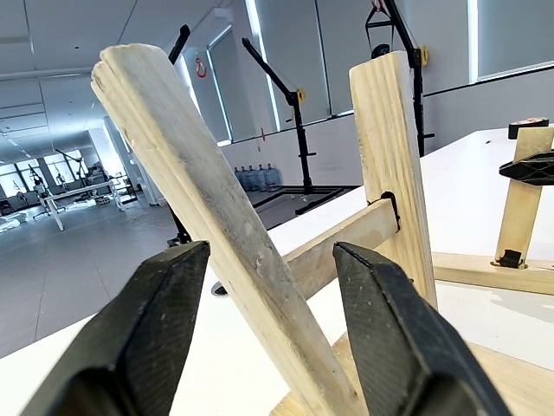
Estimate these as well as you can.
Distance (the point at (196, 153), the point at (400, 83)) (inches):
5.9
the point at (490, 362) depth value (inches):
7.2
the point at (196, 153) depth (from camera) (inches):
3.7
